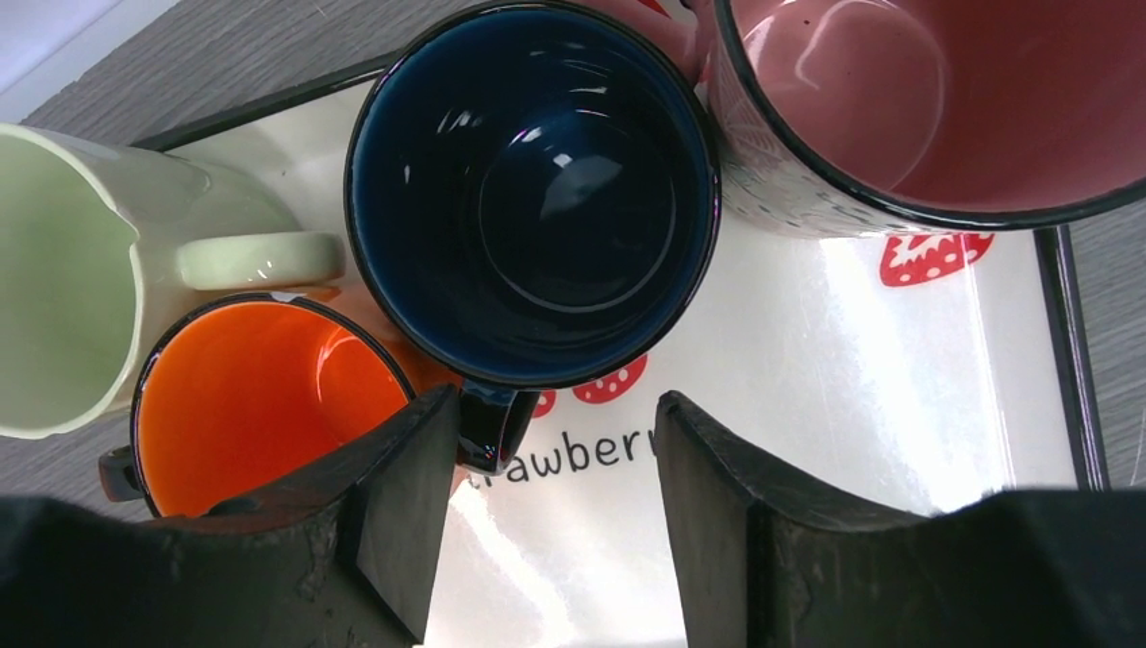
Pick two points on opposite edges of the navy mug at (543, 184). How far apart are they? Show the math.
Actual size ≈ 8.6 cm
Edge pixels: (388, 314), (678, 73)
Apparent size = sqrt((678 - 388)^2 + (314 - 73)^2) = 377 px
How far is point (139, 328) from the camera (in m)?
0.153
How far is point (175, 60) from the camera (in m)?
0.238
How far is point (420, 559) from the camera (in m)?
0.112
